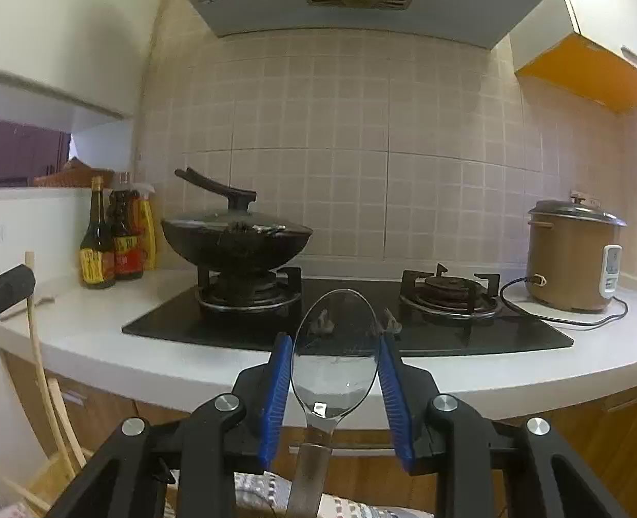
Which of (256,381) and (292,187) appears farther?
(292,187)

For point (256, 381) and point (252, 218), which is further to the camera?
point (252, 218)

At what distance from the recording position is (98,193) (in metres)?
0.635

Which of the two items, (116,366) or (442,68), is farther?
(442,68)

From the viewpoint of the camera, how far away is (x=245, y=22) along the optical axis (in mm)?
746

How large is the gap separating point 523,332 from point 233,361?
1.496ft

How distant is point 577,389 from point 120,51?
4.329 ft

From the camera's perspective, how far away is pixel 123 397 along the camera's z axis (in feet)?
1.155

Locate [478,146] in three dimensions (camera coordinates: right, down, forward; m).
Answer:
(0.470, -0.340, 0.814)

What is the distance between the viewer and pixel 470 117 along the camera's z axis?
31.54 inches

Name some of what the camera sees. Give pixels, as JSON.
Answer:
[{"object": "clear plastic spoon", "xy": [335, 350]}]

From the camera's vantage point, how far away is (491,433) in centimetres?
6.4

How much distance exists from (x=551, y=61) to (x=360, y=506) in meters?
1.117

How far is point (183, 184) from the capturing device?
89.1 centimetres

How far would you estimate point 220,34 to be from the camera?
0.791m

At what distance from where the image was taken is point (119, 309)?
0.523 meters

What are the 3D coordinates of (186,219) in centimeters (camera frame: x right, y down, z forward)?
(-22.8, -6.9, 50.9)

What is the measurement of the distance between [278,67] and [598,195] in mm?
1180
